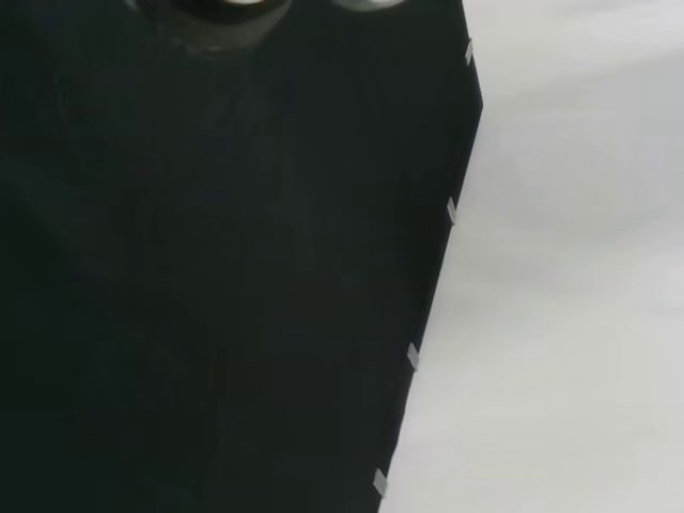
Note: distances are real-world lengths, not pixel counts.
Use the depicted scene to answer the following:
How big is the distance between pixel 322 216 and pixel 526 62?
70.5 centimetres

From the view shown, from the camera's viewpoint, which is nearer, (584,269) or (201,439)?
(201,439)

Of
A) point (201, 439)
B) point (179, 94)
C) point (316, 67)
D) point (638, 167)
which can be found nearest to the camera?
point (179, 94)

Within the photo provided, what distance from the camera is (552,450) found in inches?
29.26

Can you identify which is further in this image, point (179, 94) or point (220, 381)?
point (220, 381)

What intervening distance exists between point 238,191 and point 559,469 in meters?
0.484

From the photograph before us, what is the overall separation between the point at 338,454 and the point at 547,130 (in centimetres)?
64.7

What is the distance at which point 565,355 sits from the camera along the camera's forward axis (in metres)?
0.806

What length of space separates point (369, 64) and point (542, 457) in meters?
0.480

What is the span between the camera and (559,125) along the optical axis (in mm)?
1049

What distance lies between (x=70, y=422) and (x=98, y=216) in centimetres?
11.6

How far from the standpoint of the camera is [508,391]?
0.808m

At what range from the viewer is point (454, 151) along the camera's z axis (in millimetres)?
1011

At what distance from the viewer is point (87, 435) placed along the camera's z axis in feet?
1.229

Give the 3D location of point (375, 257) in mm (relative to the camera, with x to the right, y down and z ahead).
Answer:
(35, -1, 748)

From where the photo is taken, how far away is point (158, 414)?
42.7cm

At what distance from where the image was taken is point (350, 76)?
673 mm

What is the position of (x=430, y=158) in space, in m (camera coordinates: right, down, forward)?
(0.118, -0.138, 0.908)

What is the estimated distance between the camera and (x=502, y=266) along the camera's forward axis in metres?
0.927

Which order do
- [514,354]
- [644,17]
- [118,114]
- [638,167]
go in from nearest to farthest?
[118,114] < [514,354] < [638,167] < [644,17]

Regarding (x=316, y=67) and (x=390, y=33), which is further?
(x=390, y=33)

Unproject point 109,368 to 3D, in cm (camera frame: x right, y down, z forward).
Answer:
(-13.9, 6.5, 38.8)

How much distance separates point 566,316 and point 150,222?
23.41 inches
